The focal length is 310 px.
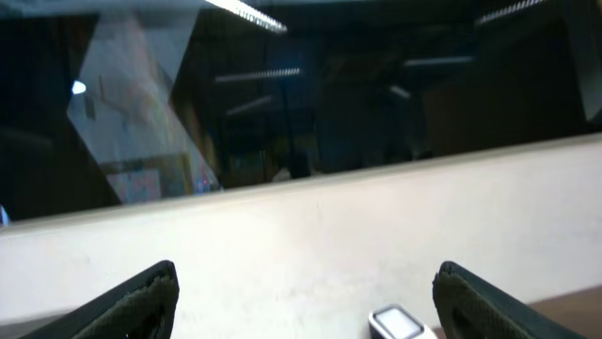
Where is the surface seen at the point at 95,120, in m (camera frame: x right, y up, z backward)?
(-0.463, 0.111, -0.673)

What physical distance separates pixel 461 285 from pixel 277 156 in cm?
64.7

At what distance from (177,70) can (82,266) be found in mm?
459

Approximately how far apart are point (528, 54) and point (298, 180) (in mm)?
717

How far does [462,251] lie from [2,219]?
1009mm

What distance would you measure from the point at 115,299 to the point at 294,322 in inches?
25.67

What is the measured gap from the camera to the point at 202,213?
63.9 centimetres

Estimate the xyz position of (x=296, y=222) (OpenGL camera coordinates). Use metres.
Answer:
(-0.015, -0.114, -0.664)

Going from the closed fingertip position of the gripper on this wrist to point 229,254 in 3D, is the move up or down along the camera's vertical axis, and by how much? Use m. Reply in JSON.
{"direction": "down", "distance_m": 0.143}

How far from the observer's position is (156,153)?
0.684m

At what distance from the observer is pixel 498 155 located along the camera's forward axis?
74.9 cm

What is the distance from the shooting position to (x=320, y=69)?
742 mm

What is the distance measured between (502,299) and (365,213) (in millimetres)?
629

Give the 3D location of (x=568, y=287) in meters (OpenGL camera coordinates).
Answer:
(0.651, -0.288, -0.743)

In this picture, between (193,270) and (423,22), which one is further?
(423,22)

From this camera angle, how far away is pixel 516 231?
0.734 m

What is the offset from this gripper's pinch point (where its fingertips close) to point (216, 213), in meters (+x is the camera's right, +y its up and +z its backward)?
(-0.182, -0.057, -0.548)

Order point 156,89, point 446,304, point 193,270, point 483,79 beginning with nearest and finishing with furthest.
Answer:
point 446,304
point 193,270
point 156,89
point 483,79

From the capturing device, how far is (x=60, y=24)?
2.192 ft

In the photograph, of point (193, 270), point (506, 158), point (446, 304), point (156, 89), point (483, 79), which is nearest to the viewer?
point (446, 304)

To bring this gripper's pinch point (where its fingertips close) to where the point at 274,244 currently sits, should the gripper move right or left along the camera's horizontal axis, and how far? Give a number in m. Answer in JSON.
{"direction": "left", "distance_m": 0.062}

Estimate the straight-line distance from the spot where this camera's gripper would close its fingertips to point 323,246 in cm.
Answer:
59.0

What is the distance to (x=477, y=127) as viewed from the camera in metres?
0.784

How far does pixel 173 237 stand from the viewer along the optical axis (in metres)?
0.628

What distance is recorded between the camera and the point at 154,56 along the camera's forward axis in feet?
2.272

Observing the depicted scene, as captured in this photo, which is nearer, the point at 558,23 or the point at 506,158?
the point at 506,158

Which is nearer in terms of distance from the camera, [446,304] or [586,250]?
[446,304]
